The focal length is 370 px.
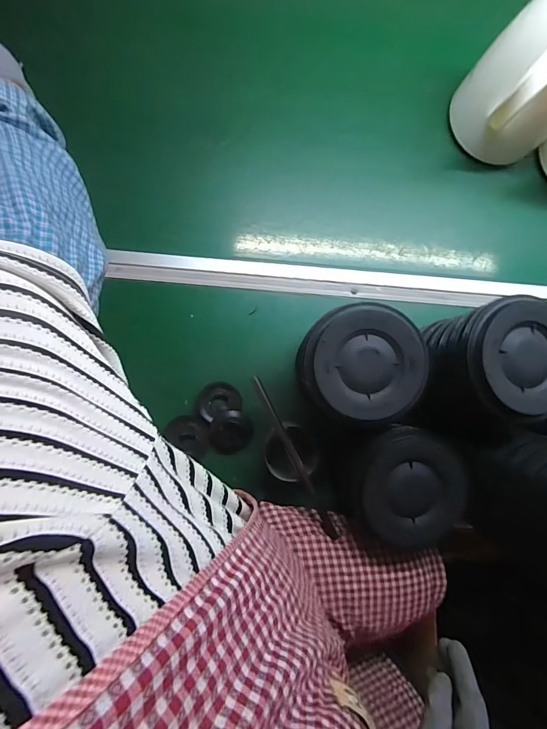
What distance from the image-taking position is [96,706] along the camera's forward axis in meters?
0.116

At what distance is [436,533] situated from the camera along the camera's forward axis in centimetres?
43.2

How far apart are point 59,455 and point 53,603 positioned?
5.7 centimetres

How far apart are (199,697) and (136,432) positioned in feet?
0.430

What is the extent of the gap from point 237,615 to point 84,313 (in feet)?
0.652

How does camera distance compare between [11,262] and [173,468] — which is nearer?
[11,262]

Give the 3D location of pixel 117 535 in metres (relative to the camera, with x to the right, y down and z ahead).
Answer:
(-0.064, 0.070, 0.149)

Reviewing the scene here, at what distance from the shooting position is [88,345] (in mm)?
219

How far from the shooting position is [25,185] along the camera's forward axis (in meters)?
0.227

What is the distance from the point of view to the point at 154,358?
52.3 cm

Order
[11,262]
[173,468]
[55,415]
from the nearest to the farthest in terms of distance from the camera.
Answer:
[55,415] → [11,262] → [173,468]

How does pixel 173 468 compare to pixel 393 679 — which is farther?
pixel 393 679

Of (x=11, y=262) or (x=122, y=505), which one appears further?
(x=11, y=262)

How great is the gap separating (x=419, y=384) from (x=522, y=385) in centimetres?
10.4

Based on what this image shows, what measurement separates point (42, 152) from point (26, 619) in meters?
0.303

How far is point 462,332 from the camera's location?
0.408m

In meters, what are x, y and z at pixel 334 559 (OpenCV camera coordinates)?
(0.075, 0.240, 0.451)

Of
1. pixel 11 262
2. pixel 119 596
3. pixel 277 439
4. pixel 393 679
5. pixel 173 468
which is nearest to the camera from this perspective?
pixel 119 596

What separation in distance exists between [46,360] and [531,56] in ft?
1.811

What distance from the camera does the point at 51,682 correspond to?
0.354 ft

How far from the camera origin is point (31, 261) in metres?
0.198

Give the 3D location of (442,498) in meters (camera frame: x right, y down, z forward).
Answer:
(0.195, 0.156, 0.423)

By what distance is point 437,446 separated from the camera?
0.419 metres
